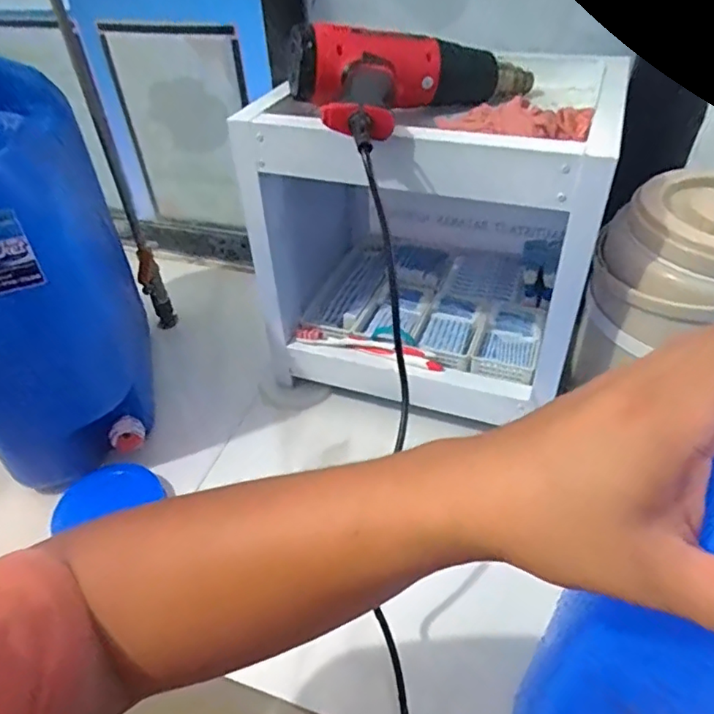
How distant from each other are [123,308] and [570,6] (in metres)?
0.644

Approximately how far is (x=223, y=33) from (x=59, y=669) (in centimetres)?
77.5

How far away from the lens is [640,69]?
64.7cm

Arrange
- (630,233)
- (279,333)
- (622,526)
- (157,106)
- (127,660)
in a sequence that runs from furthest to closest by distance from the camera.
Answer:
(157,106) → (279,333) → (630,233) → (127,660) → (622,526)

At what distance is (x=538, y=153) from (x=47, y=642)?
45.7cm

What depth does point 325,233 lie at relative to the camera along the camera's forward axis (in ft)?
2.538

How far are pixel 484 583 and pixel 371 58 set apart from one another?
1.738ft

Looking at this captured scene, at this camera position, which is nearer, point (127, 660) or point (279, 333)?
point (127, 660)

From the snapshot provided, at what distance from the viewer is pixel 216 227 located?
3.317 ft

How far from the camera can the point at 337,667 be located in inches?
20.09

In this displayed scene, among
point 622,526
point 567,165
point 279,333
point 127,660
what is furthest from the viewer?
point 279,333

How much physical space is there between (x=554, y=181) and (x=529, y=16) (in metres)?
0.362

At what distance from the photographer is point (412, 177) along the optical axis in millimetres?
513

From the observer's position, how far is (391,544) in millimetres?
238

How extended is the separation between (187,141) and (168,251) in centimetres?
20.7

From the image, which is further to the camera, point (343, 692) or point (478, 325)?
point (478, 325)

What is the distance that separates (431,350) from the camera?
26.75 inches

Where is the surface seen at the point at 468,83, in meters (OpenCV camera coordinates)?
(0.121, -0.296, 0.611)

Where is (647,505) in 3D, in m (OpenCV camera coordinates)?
(0.099, 0.050, 0.192)

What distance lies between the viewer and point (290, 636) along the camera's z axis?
11.04 inches

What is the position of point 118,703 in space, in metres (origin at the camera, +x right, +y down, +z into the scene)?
(-0.122, 0.178, 0.289)

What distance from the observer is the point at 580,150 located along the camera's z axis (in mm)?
458
